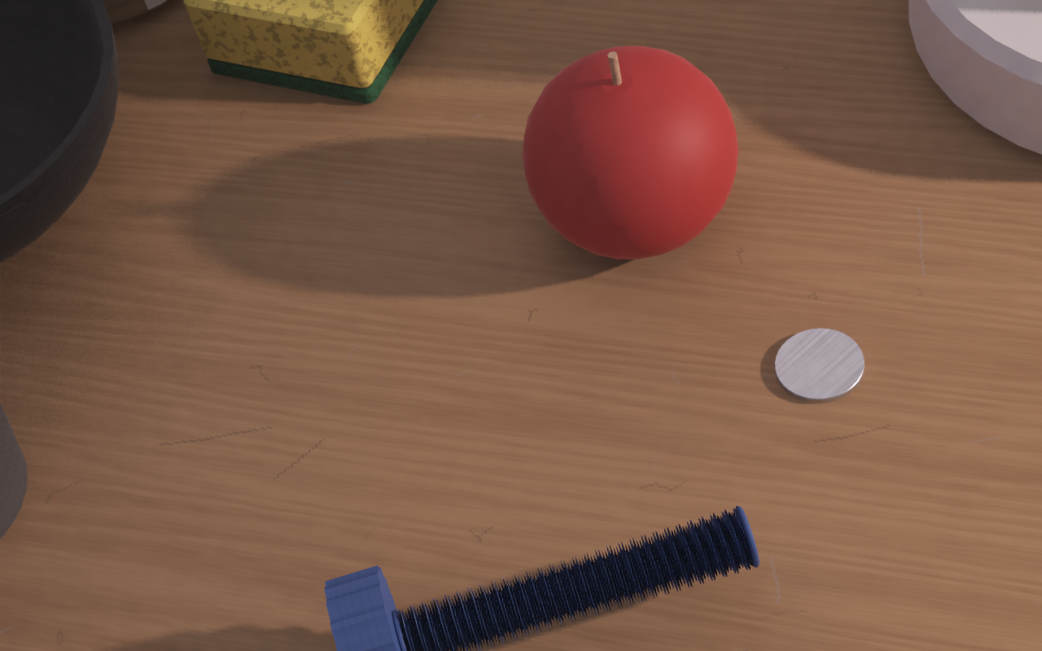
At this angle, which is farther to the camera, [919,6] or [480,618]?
[919,6]

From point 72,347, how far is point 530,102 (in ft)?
0.51

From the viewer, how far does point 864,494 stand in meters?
0.50

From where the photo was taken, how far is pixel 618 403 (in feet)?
1.73

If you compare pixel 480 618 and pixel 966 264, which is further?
pixel 966 264

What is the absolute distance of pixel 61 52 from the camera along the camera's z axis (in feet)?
2.05

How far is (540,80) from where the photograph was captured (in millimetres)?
610

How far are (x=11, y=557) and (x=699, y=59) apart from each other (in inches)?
9.90

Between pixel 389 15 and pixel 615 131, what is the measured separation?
0.400 feet

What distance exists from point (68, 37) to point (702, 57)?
0.20m

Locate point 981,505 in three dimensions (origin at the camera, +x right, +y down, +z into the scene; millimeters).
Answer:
(115, 45, 490)

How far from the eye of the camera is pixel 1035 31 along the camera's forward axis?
539 millimetres

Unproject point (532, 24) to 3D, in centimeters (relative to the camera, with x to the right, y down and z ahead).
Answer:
(0.4, -9.6, 62.6)

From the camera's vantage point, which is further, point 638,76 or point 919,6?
point 919,6

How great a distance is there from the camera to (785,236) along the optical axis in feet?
1.82

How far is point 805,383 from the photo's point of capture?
51.9cm

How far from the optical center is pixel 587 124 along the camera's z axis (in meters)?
0.52
